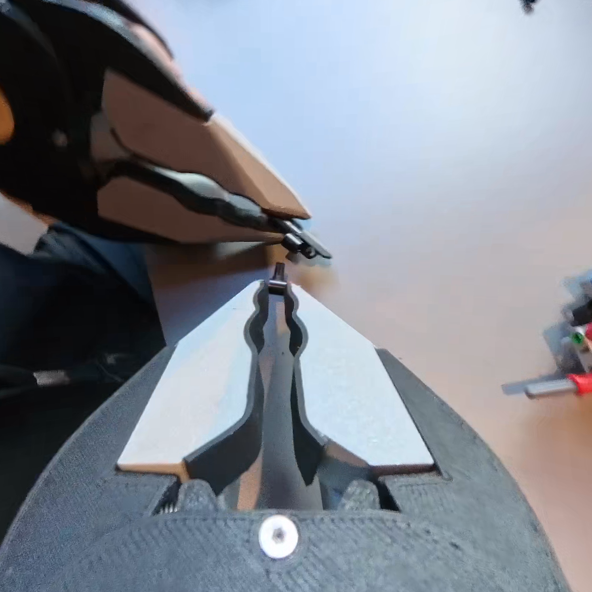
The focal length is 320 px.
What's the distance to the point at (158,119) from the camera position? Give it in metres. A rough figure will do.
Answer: 0.13 m
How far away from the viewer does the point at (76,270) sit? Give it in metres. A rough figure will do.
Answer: 0.23 m
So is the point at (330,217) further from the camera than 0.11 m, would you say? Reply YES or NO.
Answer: YES
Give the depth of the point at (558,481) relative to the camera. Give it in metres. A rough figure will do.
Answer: 0.12 m
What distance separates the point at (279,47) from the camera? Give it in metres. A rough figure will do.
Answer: 0.24 m
